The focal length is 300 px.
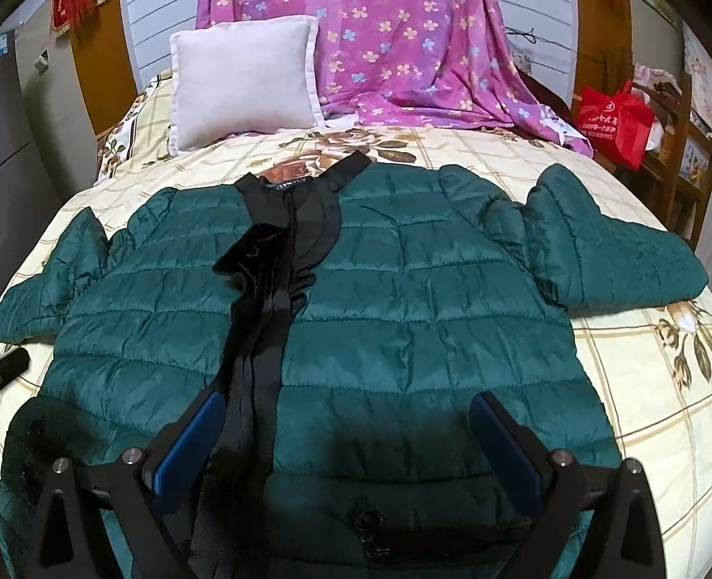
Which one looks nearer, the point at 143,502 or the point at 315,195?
the point at 143,502

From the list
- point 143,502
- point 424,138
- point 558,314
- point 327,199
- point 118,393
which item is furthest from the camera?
point 424,138

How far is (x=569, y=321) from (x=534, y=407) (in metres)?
0.090

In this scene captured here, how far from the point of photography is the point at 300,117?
66.3cm

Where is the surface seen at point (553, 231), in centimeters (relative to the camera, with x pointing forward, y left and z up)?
(19.5, -15.7, 4.8)

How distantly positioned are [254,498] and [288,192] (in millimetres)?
271

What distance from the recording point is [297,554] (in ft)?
0.286

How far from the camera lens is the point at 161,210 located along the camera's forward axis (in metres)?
0.303

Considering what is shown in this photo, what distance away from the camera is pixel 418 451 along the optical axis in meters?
0.122

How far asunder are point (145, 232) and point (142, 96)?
886mm

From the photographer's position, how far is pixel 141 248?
0.844 ft

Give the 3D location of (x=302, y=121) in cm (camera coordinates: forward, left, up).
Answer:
(67.2, 13.3, 43.8)

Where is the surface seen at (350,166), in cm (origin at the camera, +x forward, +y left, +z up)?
(32.3, 0.6, 14.3)

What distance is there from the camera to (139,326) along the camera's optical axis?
0.182 metres

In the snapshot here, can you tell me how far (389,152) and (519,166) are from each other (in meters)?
0.229

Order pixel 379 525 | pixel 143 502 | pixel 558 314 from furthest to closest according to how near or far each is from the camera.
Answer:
1. pixel 558 314
2. pixel 379 525
3. pixel 143 502

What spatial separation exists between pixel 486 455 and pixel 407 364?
0.250 feet

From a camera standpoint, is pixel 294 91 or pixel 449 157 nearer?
pixel 449 157

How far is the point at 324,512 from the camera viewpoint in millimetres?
102

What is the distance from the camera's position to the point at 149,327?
0.181m

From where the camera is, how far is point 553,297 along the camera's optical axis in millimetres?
186

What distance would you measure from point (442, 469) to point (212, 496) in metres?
0.111
